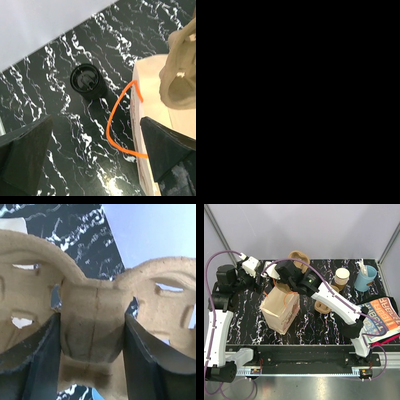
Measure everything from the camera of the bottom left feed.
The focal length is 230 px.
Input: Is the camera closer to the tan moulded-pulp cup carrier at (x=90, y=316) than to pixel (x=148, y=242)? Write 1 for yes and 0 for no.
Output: 1
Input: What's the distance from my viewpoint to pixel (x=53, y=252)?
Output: about 11.2 cm
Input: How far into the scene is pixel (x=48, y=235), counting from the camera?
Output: about 51.9 cm
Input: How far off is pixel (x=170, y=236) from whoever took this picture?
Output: about 56.9 cm
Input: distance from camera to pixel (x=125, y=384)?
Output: about 15.6 cm
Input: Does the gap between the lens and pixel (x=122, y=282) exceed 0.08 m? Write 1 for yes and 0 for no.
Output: 1
